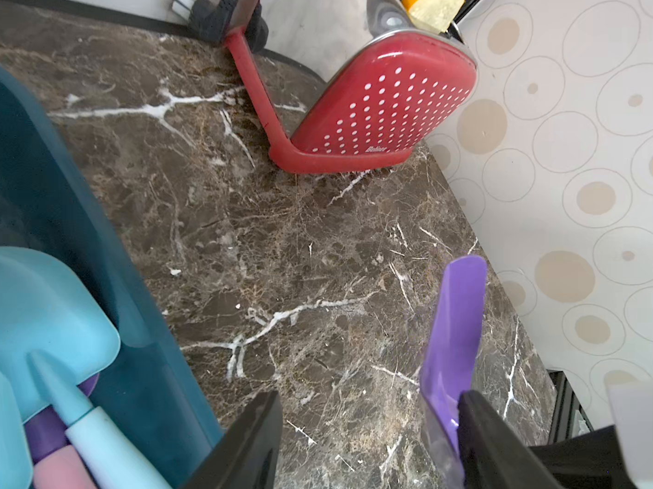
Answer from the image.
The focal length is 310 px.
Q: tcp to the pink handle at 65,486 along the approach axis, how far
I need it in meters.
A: approx. 0.026 m
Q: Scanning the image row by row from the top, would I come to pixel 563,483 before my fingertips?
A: no
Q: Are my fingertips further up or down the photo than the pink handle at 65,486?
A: up
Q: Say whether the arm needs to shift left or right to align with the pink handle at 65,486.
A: left
